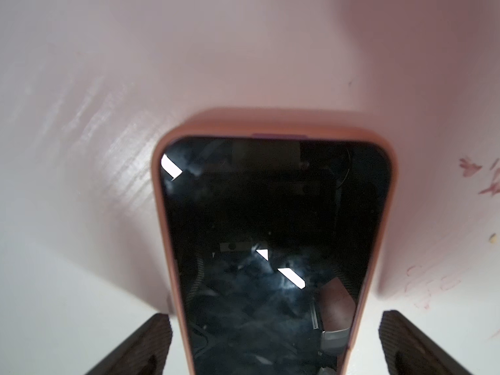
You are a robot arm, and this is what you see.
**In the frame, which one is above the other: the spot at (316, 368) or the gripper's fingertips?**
the gripper's fingertips

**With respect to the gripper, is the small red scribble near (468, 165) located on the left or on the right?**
right

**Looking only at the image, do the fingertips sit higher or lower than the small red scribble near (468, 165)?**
lower

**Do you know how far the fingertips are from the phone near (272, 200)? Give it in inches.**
2.1 in

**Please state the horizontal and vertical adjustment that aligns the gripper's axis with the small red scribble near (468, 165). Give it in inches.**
right by 2.7 in and up by 2.4 in

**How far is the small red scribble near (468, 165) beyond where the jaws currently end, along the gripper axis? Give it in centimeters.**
1.4 cm

